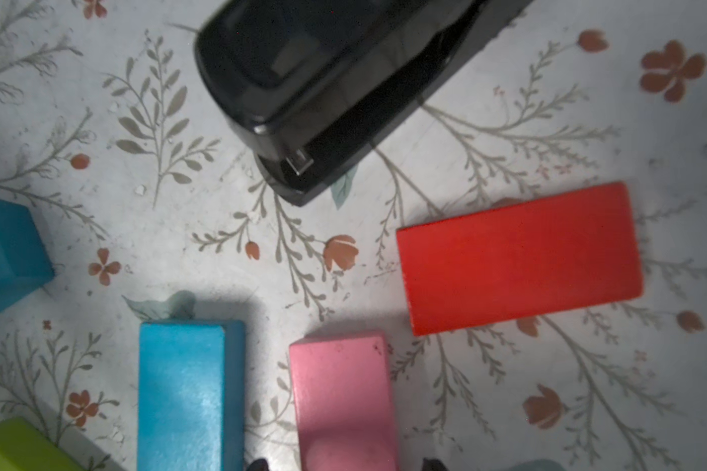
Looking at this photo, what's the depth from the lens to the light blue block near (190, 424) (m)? 0.104 m
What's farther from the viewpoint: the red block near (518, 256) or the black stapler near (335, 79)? The red block
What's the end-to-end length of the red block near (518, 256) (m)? 0.060 m
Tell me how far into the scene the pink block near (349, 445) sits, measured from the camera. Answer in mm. 98 mm
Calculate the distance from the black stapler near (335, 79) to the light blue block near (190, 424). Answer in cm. 9.8 cm
